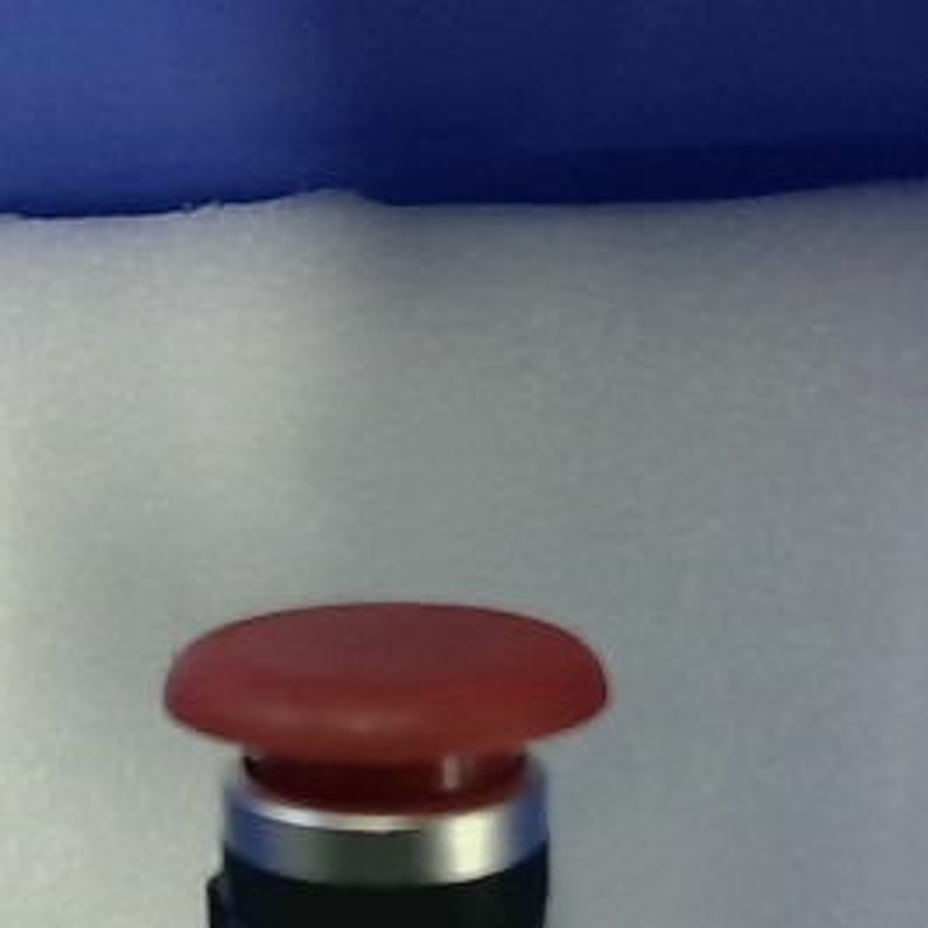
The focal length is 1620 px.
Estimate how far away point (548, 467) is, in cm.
22.3
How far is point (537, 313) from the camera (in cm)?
22.0
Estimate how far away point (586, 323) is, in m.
0.220
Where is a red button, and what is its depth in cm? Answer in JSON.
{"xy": [369, 702], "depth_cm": 13.4}
